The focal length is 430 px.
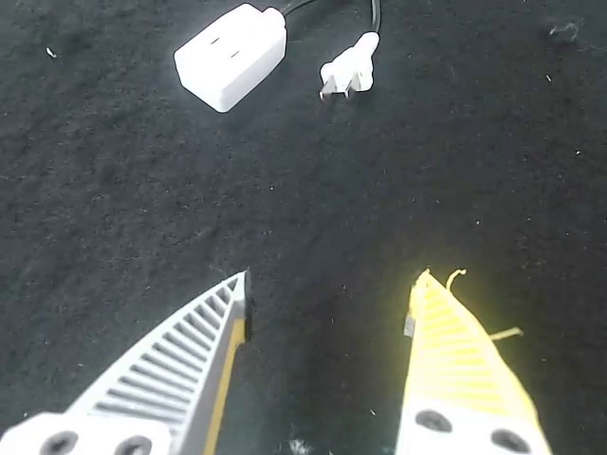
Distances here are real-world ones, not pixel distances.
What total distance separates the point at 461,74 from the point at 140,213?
0.175 metres

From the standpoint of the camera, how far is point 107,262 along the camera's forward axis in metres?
0.175

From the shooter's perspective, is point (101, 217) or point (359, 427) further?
point (101, 217)

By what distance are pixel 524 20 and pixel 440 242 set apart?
0.506ft

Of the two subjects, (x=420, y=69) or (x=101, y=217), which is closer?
(x=101, y=217)

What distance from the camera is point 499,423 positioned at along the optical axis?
7.3cm

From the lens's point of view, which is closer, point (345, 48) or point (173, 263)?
point (173, 263)

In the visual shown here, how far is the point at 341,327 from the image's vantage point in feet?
0.556

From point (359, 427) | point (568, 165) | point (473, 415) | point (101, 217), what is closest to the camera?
point (473, 415)

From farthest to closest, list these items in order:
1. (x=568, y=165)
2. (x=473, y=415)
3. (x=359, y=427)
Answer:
(x=568, y=165), (x=359, y=427), (x=473, y=415)

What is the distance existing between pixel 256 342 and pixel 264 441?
3.4 centimetres

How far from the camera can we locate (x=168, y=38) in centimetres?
22.2

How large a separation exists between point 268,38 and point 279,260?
0.335ft

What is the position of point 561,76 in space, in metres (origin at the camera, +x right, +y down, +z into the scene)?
(0.145, -0.078, 0.232)

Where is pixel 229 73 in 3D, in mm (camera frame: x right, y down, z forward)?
(-27, -65, 189)

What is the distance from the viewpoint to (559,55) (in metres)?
0.238

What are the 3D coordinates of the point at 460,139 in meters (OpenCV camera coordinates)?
(0.082, -0.040, 0.210)

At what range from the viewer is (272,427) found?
0.154 m

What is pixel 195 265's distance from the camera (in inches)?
6.92

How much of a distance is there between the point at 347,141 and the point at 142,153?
9.5cm

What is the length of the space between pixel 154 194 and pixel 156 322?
0.056 meters

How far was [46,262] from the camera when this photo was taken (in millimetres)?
174

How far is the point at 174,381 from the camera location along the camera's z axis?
0.086m
